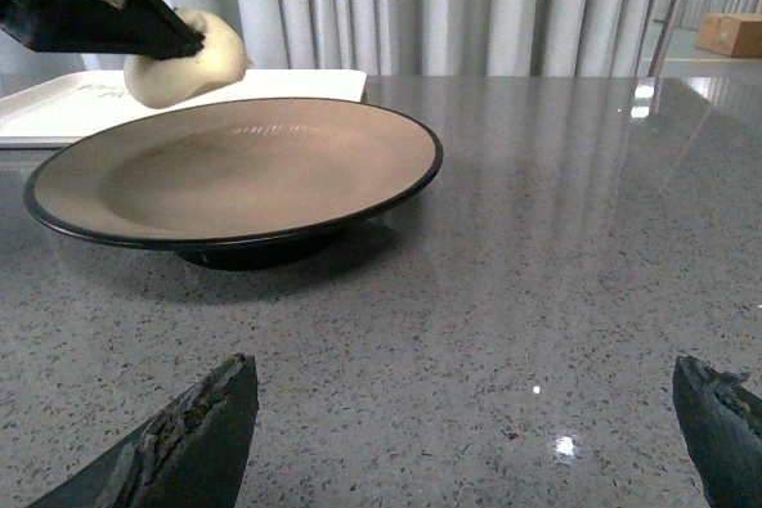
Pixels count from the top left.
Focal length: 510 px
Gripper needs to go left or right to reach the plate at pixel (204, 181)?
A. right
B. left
B.
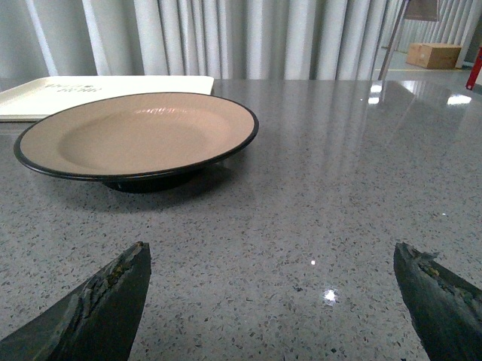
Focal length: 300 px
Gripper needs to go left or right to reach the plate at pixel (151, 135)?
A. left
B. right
A.
